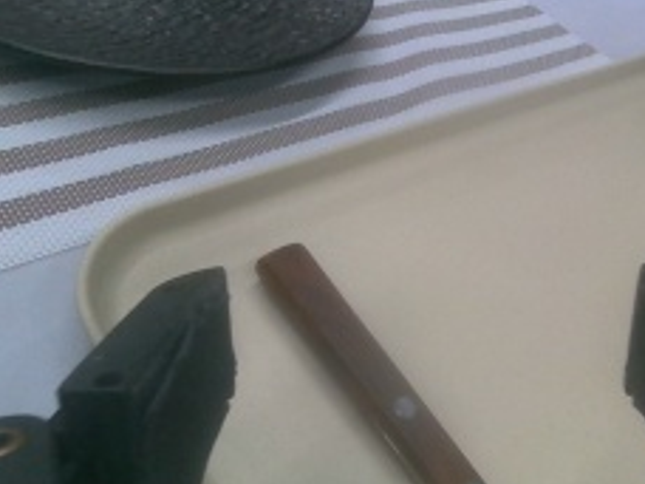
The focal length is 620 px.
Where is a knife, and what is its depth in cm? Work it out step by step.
Pixel: (372, 380)
Opposite edges: (394, 445), (432, 416)
Apparent size = sqrt((432 - 394)^2 + (445 - 416)^2) = 48 px
Physical size ≈ 1.3 cm
Depth = focal length * physical size / apparent size = 620 * 1.3 / 48 = 16.8 cm
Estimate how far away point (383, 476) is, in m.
0.158
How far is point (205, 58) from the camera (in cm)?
23.1
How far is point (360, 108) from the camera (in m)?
0.266
